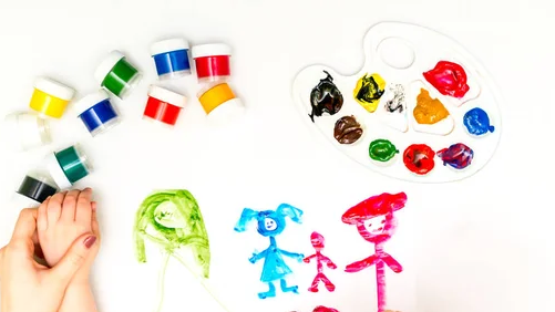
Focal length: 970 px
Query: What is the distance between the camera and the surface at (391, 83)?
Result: Around 102.0 cm
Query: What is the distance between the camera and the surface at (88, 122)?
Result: Around 100.8 cm
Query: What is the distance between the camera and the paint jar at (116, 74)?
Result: Around 101.0 cm
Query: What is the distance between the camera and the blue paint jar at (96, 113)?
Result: Around 100.4 cm
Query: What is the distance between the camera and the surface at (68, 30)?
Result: Around 103.3 cm
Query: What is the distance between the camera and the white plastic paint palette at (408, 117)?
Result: Around 101.8 cm
